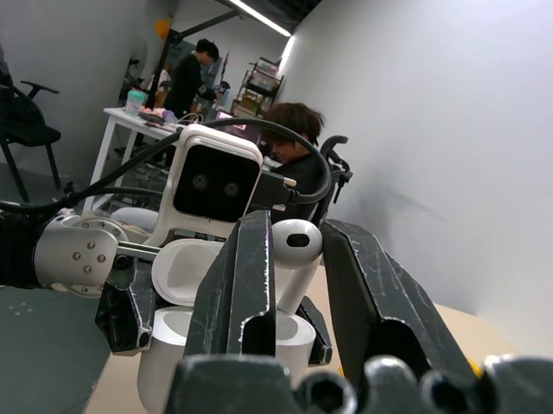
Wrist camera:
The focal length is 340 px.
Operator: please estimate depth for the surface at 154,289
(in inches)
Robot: 5.0
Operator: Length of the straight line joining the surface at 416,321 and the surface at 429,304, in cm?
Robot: 0.6
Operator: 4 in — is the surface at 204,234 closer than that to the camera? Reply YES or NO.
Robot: NO.
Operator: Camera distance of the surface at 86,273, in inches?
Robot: 9.6
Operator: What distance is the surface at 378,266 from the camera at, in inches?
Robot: 2.8
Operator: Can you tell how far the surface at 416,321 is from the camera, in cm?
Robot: 6.1
